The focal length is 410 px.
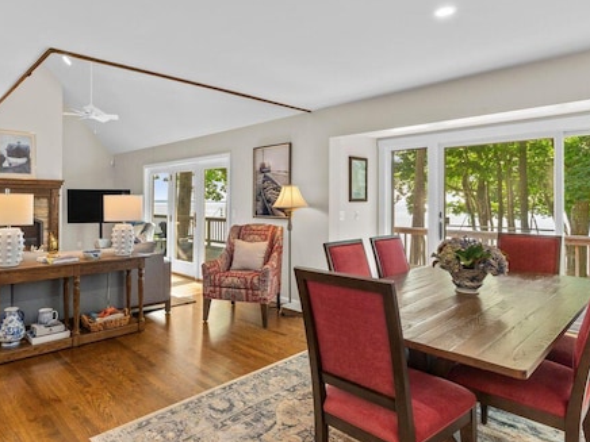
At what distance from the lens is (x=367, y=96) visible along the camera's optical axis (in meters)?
4.14

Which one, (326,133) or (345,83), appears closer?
(345,83)

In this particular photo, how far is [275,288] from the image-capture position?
4.12m

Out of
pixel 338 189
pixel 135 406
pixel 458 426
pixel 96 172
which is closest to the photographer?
pixel 458 426

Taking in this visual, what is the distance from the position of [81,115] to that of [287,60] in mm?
2918

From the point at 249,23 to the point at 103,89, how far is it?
4.48 meters

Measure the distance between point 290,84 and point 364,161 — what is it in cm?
156

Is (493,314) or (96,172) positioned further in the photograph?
(96,172)

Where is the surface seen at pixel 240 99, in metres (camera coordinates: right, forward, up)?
(-0.67, 4.81, 1.48)

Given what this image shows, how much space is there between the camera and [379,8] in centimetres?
232

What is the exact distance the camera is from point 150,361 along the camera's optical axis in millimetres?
3117

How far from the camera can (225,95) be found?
4.81m

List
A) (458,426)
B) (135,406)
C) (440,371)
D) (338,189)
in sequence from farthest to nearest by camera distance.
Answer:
(338,189) → (135,406) → (440,371) → (458,426)

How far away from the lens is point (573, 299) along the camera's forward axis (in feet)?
8.03

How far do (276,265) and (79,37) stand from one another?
2674mm

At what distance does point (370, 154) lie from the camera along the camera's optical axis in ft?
16.3

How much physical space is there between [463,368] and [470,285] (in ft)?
1.94

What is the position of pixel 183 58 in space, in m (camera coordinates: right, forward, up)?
(-0.86, 2.97, 1.24)

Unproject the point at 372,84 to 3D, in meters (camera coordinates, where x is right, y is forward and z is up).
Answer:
(0.69, 3.75, 1.26)

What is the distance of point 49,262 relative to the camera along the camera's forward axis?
126 inches

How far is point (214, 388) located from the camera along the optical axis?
2.74m

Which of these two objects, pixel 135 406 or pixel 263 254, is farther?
pixel 263 254

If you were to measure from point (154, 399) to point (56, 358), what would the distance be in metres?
1.12
